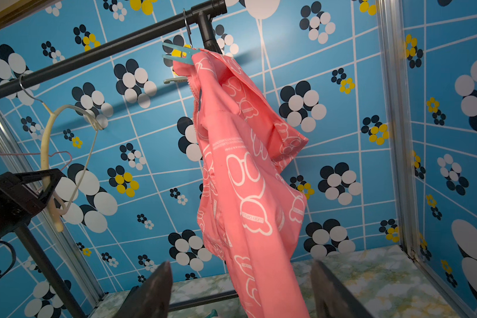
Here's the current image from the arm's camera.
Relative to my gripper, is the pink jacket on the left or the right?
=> right
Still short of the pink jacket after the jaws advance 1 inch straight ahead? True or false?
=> True.
